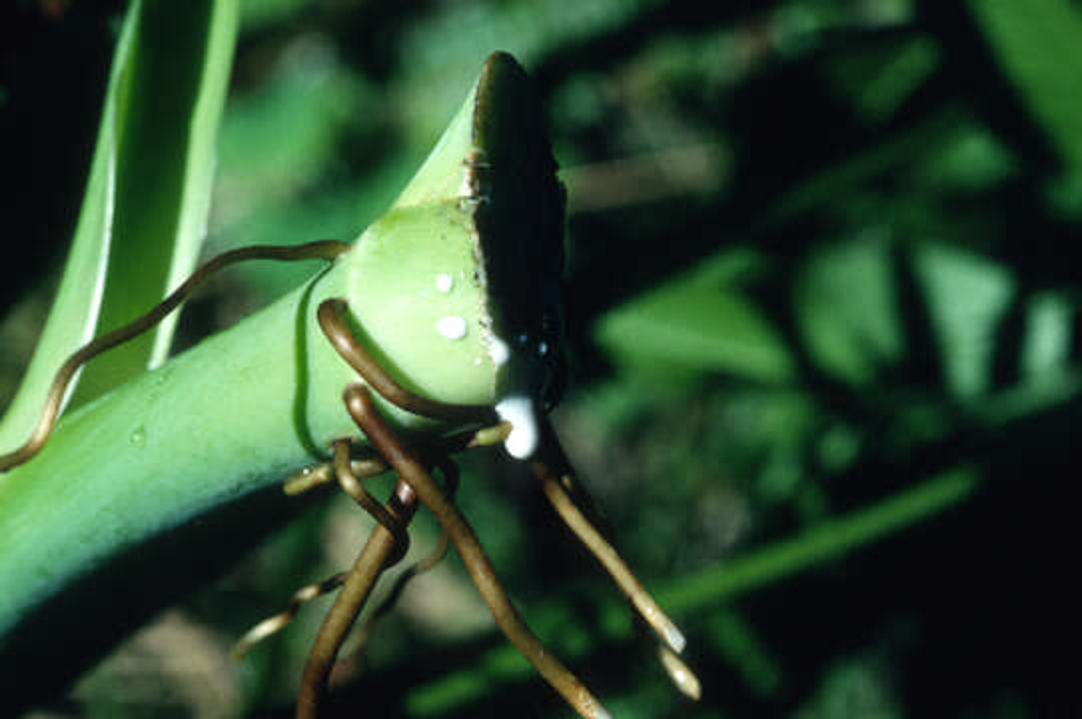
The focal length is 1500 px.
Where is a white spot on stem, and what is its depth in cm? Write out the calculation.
Pixel: (520, 426)
Opposite edges: (514, 396), (526, 458)
Size in the image = sqrt((526 - 514)**2 + (458 - 396)**2) = 63 px
Actual size ~ 1.1 cm
Distance from the camera = focal length * actual size / size in the image = 1500 * 1.1 / 63 = 26.2 cm
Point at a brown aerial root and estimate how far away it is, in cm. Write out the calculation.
Pixel: (593, 538)
Opposite edges: (541, 418), (675, 652)
Size in the image = sqrt((675 - 541)**2 + (652 - 418)**2) = 270 px
Actual size ~ 4.8 cm
Distance from the camera = focal length * actual size / size in the image = 1500 * 4.8 / 270 = 26.7 cm
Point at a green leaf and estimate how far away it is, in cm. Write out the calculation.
Pixel: (965, 312)
Opposite edges: (955, 248), (975, 396)
Size in the image = sqrt((975 - 955)**2 + (396 - 248)**2) = 149 px
Actual size ~ 6.2 cm
Distance from the camera = focal length * actual size / size in the image = 1500 * 6.2 / 149 = 62.4 cm
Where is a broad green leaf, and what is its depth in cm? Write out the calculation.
Pixel: (697, 328)
Opposite edges: (601, 318), (781, 338)
Size in the image = sqrt((781 - 601)**2 + (338 - 318)**2) = 181 px
Actual size ~ 7.1 cm
Distance from the camera = focal length * actual size / size in the image = 1500 * 7.1 / 181 = 58.8 cm
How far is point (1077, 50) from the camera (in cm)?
46.6
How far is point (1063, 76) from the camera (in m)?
0.48
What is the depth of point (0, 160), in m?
0.34
